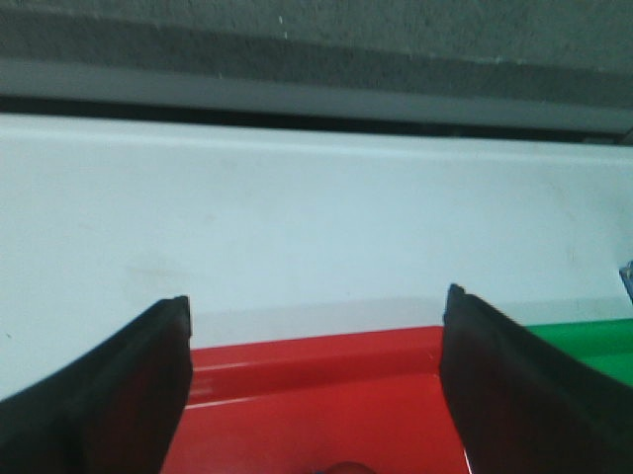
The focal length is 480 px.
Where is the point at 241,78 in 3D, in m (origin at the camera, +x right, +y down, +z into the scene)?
(-0.055, -0.099, 0.353)

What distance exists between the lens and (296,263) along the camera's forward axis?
1.165 ft

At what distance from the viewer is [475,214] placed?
0.420 meters

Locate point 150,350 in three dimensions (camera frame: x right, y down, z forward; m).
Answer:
(-0.032, 0.026, 0.092)

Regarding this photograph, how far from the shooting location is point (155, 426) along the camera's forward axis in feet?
0.311

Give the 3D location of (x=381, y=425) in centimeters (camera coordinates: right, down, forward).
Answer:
(4.0, 13.3, 30.9)

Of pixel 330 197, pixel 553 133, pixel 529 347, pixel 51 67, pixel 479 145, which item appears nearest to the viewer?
pixel 529 347

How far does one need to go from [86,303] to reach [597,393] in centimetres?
30.0

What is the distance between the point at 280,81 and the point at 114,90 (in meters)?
0.124

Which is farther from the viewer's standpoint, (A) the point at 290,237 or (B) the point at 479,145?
(B) the point at 479,145

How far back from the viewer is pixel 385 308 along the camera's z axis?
0.353 metres

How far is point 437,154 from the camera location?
1.462ft

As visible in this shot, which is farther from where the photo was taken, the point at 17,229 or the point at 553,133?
the point at 553,133

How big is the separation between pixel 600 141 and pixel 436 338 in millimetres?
334

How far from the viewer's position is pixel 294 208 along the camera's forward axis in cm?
37.9

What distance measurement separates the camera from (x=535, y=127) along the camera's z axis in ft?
1.573

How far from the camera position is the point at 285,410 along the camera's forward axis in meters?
0.299

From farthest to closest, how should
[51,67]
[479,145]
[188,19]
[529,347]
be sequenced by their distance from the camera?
1. [479,145]
2. [51,67]
3. [188,19]
4. [529,347]

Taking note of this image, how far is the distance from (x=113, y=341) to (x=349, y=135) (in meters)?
0.360

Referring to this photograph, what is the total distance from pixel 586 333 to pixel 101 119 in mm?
394

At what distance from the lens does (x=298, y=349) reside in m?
0.291

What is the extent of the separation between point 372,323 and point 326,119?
18.6cm

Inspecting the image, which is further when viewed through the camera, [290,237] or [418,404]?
[290,237]
